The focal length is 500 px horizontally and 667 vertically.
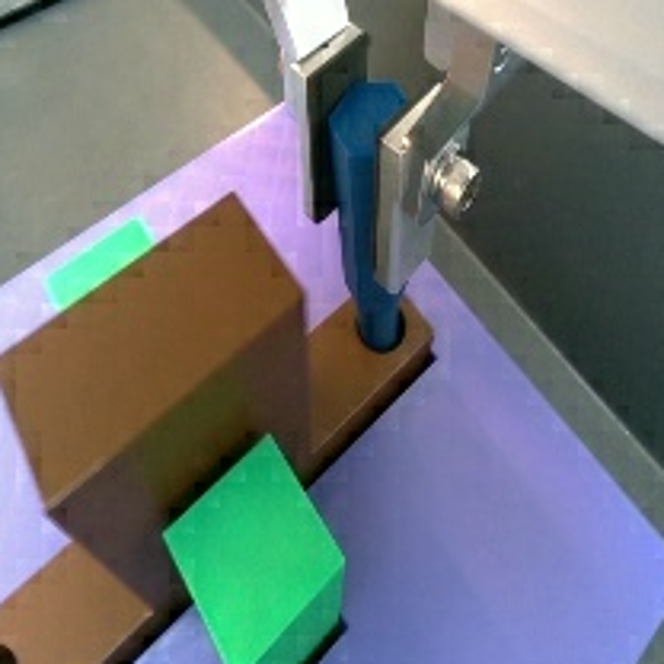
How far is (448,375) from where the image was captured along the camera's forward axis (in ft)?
0.636

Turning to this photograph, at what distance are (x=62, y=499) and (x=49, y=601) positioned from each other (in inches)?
3.00

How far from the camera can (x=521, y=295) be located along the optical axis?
27.1 cm

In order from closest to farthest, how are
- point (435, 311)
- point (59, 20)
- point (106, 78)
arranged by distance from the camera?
1. point (435, 311)
2. point (106, 78)
3. point (59, 20)

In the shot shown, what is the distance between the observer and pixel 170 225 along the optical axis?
0.220 meters

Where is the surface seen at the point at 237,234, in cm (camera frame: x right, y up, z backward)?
(-2.2, 1.7, -11.6)

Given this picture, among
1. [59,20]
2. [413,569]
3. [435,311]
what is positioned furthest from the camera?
[59,20]

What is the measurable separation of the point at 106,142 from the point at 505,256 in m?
0.250

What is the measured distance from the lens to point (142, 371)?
0.330 feet

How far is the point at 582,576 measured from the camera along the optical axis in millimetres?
163

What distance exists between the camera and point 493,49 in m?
0.096

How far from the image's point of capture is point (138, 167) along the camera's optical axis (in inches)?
12.09

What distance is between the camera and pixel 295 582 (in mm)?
110

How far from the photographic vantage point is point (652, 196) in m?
0.210

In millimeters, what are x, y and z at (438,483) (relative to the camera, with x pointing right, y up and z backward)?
(38, -40, -176)

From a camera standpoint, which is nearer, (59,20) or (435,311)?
(435,311)

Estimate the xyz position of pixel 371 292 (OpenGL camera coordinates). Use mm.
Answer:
(13, 10, -160)

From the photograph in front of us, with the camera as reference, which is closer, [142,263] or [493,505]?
[142,263]

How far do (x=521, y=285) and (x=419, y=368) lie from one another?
0.343 ft

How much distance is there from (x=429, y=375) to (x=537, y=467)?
4.6 cm

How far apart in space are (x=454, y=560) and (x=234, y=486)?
8.4cm

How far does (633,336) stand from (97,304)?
0.230 m
